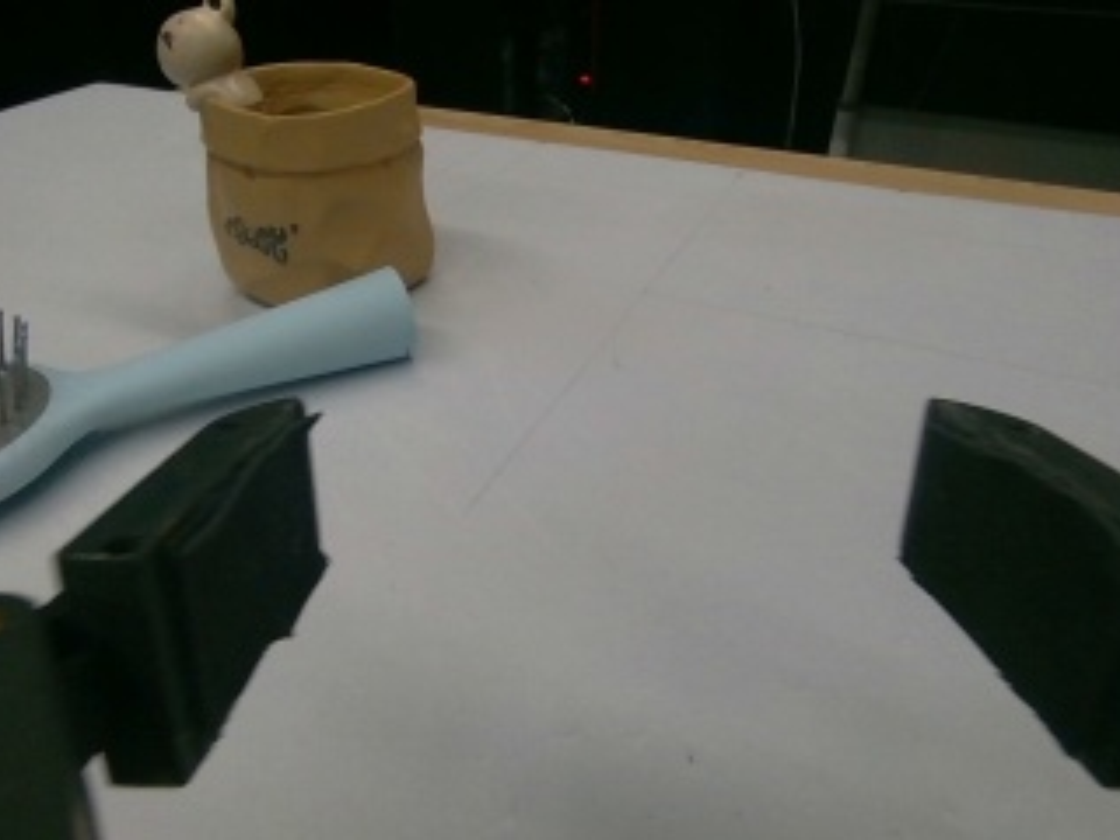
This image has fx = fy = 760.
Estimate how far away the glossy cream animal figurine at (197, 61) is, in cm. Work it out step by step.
Actual span ≈ 2.6 cm
Opposite edges: (162, 72), (239, 49)
Apparent span = √((239 - 162)² + (72 - 49)²) = 80 px
Depth = focal length × actual span / apparent span = 760 × 2.6 / 80 = 24.7 cm
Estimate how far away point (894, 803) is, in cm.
13.8
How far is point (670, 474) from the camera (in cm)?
21.2
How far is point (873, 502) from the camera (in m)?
0.200
